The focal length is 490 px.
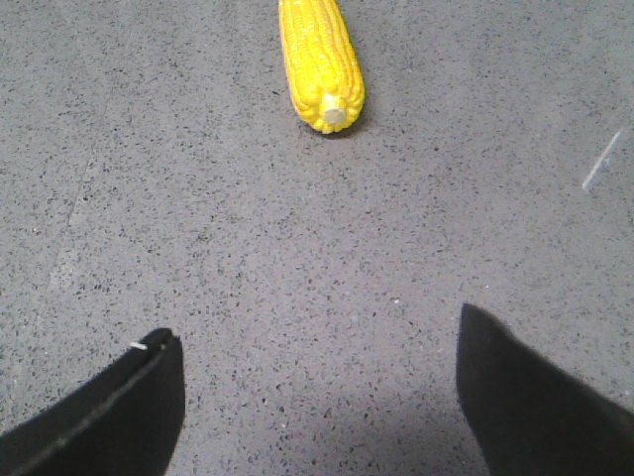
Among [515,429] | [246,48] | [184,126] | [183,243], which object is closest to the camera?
[515,429]

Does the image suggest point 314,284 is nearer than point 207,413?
No

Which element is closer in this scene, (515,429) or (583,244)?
(515,429)

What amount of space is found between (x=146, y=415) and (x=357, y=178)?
0.250 m

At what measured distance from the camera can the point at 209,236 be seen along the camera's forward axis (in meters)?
0.301

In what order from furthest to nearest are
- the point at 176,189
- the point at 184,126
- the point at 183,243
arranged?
the point at 184,126 > the point at 176,189 > the point at 183,243

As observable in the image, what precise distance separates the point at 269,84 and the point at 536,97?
202 millimetres

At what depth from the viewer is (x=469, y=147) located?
0.342m

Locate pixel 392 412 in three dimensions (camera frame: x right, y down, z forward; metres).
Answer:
(0.040, 0.093, 0.245)

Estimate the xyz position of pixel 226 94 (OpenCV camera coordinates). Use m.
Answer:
(-0.066, -0.099, 0.370)

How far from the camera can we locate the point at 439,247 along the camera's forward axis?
0.976 ft

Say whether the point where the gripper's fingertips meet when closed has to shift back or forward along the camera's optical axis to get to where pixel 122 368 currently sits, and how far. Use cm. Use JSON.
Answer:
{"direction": "back", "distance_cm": 2.4}

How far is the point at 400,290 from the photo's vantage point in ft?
0.924

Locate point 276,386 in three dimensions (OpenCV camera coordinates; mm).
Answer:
(-19, 82, 252)

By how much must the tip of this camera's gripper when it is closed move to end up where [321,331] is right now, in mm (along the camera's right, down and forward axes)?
(1, 26, 151)

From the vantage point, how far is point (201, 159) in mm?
335

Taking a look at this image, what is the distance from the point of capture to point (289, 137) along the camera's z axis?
0.347m

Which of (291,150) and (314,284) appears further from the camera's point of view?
(291,150)

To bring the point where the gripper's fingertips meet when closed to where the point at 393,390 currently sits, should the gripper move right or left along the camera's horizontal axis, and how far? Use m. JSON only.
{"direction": "right", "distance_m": 0.038}

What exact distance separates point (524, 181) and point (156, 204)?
24.2cm

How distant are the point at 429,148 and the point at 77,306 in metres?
0.244

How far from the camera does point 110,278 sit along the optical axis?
0.285 metres

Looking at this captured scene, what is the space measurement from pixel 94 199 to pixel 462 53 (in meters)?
0.301

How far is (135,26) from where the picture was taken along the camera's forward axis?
1.360 feet

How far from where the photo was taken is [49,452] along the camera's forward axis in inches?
2.65

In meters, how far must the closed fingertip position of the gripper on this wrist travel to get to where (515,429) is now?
0.044

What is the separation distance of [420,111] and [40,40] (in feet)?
1.026
